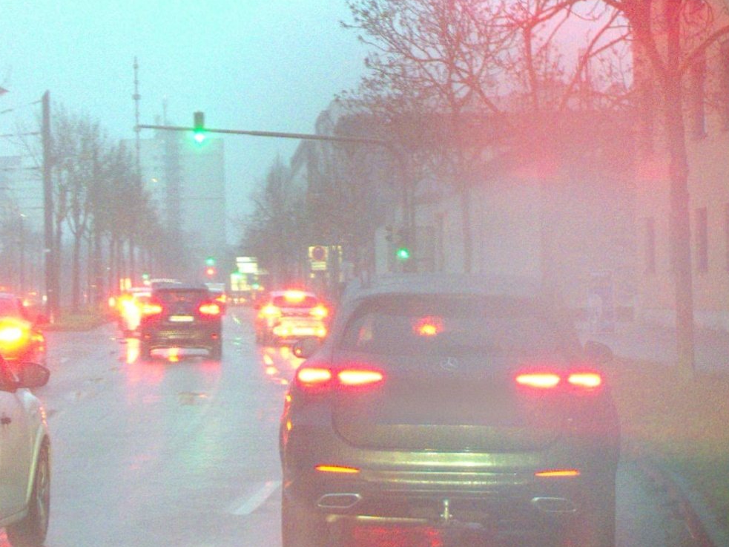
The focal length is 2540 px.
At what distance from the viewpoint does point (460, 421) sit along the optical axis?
13.1 meters

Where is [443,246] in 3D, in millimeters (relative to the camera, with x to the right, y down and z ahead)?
(408, -136, 13142)

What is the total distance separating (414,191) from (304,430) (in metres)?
1.36

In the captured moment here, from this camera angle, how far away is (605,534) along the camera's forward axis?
13.1 metres

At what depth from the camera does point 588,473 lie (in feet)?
42.6

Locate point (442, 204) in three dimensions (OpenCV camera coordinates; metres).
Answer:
(0.40, -0.35, 13.15)

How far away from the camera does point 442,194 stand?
13.1m

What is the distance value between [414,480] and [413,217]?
135 centimetres

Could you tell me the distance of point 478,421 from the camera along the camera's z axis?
13127mm

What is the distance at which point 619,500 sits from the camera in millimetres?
13070

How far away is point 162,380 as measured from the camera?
13004mm

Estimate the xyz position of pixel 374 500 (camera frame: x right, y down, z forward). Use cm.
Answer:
(5, 116, 1309)

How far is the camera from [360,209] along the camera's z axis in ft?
43.2

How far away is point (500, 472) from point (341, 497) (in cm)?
83

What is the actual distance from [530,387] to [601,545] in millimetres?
878

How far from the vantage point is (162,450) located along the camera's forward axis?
1314 centimetres

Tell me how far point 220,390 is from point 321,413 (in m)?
0.54

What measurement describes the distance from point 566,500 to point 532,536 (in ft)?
0.84
